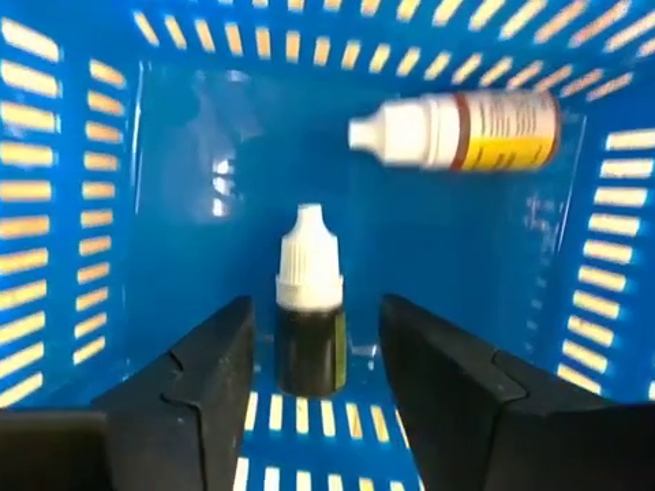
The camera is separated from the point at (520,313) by 5.3 in.
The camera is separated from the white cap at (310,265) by 4.1 in.
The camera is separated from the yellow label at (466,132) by 4.2 in.
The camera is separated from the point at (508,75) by 4.3 in.
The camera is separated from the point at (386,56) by 4.1 in.
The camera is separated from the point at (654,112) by 4.2 in.
